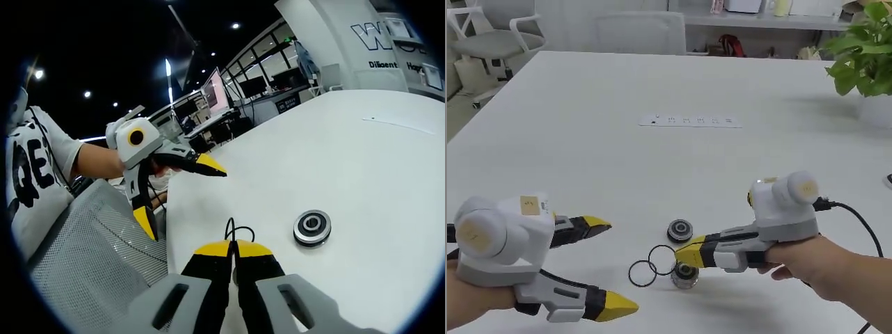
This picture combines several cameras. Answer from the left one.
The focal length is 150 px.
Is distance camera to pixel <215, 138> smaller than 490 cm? Yes
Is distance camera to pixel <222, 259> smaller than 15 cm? Yes
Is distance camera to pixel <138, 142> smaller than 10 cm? No
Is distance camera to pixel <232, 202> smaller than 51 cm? Yes
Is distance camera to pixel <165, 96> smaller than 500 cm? Yes
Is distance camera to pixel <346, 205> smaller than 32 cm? Yes
